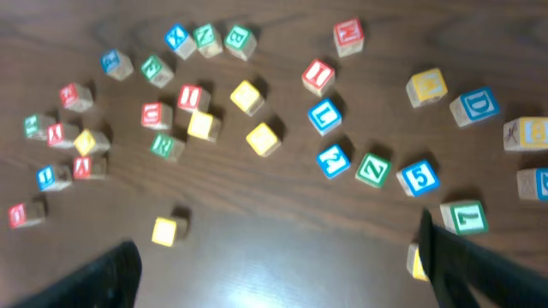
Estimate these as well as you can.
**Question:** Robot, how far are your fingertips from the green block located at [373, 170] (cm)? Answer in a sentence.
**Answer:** The separation between the fingertips and the green block located at [373, 170] measures 24.4 cm.

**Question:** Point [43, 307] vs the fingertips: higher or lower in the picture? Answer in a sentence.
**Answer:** In the picture, point [43, 307] appears lower than the fingertips.

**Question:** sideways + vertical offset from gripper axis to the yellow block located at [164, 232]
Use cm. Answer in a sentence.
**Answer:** It's 14.0 cm to the left and 17.4 cm down in the gripper's frame.

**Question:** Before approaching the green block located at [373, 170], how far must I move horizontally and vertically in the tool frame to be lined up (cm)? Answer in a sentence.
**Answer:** It's 11.3 cm to the right and 7.6 cm down in the gripper's frame.

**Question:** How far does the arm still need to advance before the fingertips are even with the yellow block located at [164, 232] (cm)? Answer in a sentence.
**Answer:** The approach depth from the fingertips to the yellow block located at [164, 232] is about 21.3 cm.

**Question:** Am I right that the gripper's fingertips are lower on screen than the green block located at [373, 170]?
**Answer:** Yes.

